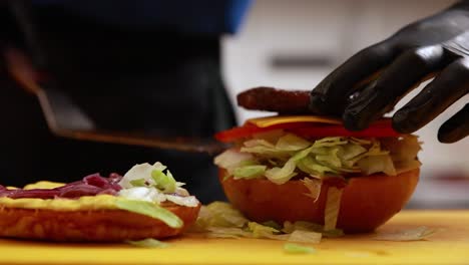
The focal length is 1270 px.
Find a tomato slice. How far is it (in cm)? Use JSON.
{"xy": [311, 129], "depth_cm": 70.3}
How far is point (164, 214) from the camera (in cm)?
63.3
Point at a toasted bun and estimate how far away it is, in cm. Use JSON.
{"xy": [302, 207], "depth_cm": 70.0}
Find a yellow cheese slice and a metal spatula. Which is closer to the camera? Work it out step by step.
Yellow cheese slice: at (292, 119), depth ~ 69.3 cm
Metal spatula: at (83, 124), depth ~ 94.9 cm
Depths: 69.3 < 94.9
Answer: yellow cheese slice
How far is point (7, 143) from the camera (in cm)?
97.4
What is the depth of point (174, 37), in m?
1.003
